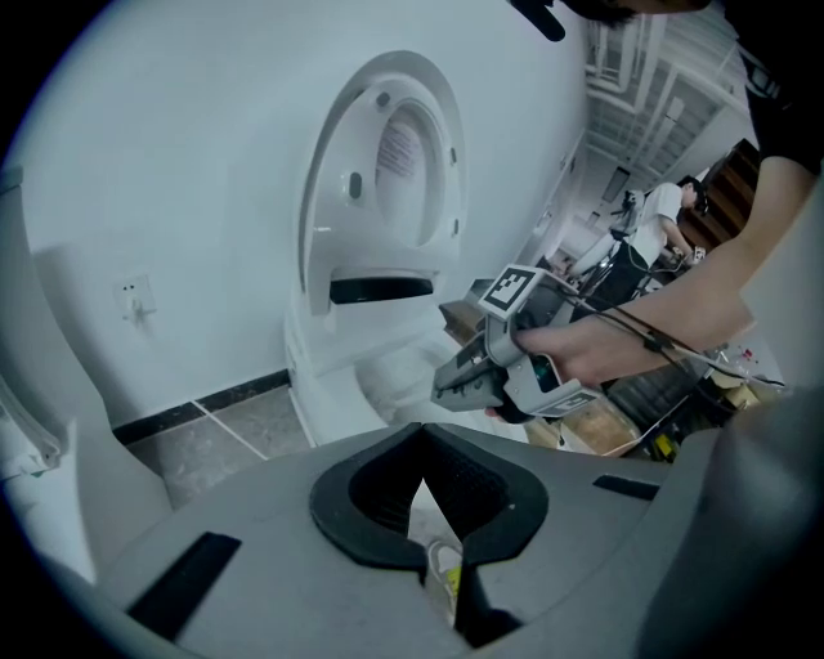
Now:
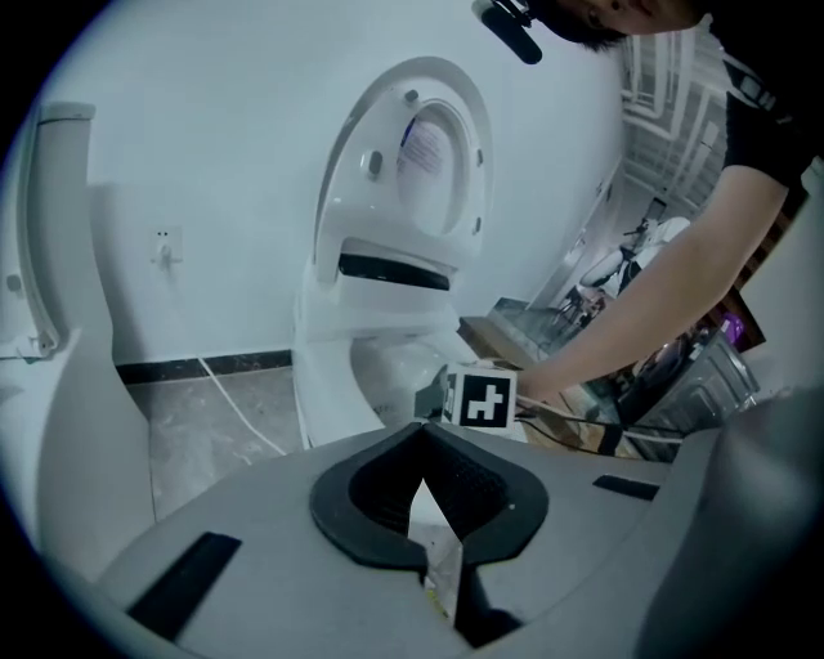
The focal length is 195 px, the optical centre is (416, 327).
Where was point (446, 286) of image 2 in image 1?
[430, 289]
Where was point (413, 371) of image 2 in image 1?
[412, 378]
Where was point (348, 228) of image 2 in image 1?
[336, 257]
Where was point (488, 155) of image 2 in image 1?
[461, 150]
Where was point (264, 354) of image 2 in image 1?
[258, 380]
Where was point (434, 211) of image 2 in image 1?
[411, 217]
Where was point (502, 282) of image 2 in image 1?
[476, 266]
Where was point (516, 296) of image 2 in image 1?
[490, 275]
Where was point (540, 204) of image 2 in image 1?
[507, 186]
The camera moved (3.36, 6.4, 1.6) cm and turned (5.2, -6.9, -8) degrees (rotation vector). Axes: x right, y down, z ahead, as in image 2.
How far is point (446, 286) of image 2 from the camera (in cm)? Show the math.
In image 1: (430, 289)
Lens distortion: small
With the camera's turn undone = (430, 289) rotated by (-5.2, 6.9, 8) degrees = (458, 311)
Disparity in y = 311 - 286 = 25 px
Pixels from centre = 311 - 327 = -16 px
Depth = (focal length × move down - pixels from centre × move ahead) / disparity = (195 × 6.4 - (-16) × 1.6) / 25 = (1248 - (-25.6)) / 25 = 1273.6 / 25 = 50.9 cm
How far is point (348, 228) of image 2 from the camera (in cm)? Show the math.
In image 1: (336, 257)
Lens distortion: too large to triangulate
Depth by eye ≈ 27.7 cm
